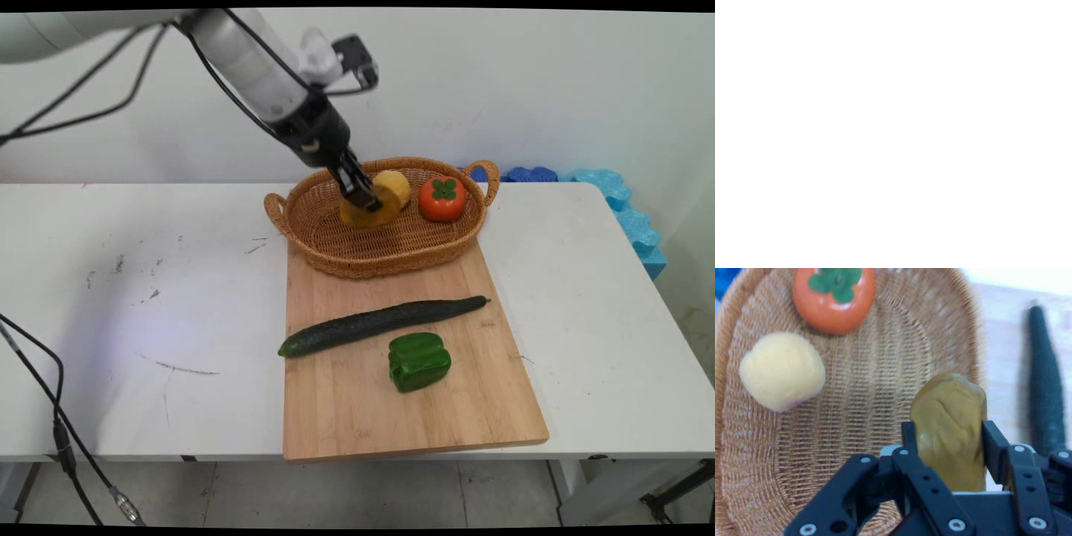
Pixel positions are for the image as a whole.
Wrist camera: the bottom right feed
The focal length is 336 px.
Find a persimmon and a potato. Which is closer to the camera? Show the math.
Persimmon: pixel (834, 296), depth ~ 33.6 cm
Potato: pixel (952, 430), depth ~ 18.4 cm
Comparison: 18.4 < 33.6
Answer: potato
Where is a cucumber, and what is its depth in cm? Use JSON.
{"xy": [1045, 380], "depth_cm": 35.0}
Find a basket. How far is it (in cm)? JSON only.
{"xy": [853, 380], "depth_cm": 37.9}
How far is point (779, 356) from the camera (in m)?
0.306
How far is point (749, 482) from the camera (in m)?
0.347
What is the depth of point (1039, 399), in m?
0.347
